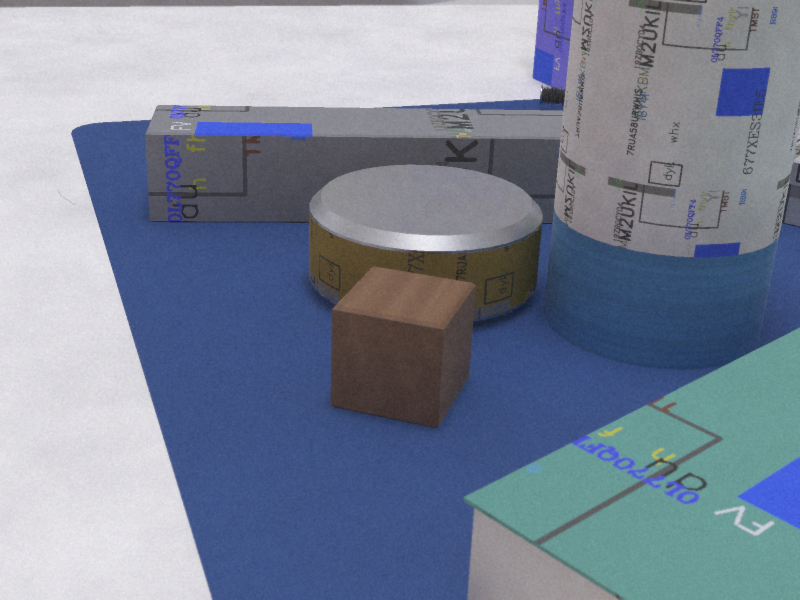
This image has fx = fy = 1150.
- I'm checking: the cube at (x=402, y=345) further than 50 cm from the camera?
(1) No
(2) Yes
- (1)
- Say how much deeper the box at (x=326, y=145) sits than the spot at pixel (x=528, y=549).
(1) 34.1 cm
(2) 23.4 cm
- (2)
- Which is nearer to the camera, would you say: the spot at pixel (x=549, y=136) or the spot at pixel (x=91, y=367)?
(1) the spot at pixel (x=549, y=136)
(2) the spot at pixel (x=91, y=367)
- (2)
